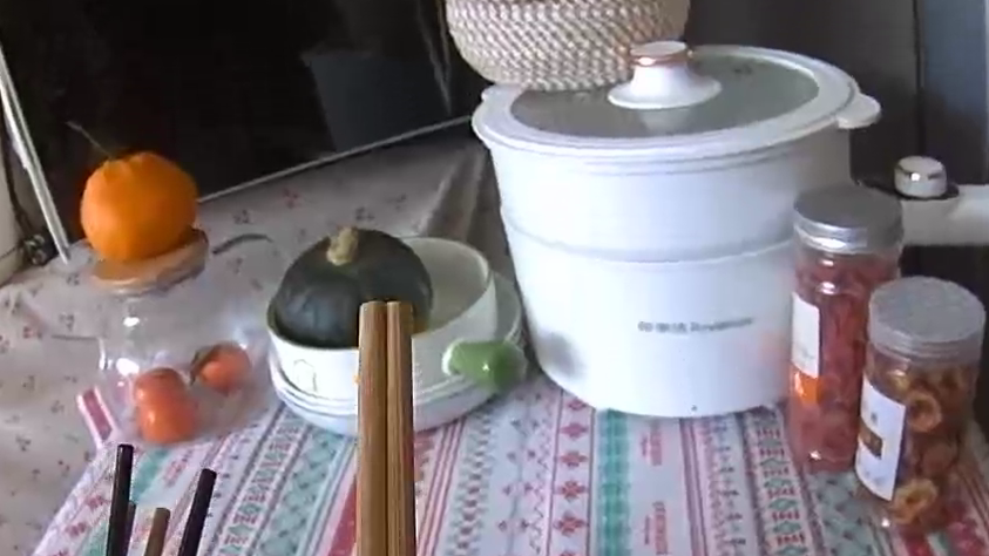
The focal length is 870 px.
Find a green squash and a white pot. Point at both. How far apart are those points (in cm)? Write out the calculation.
Green squash: pixel (353, 269), depth ≈ 54.8 cm
White pot: pixel (647, 221), depth ≈ 43.1 cm
Difference in the image plane ≈ 15.7 cm
Depth difference = 54.8 - 43.1 = 11.7 cm
Distance = √(difference in the image plane² + depth difference²) = √(15.7² + 11.7²) = 19.6 cm
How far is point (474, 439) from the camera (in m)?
0.543
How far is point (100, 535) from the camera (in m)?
0.536
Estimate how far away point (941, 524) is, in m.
0.383
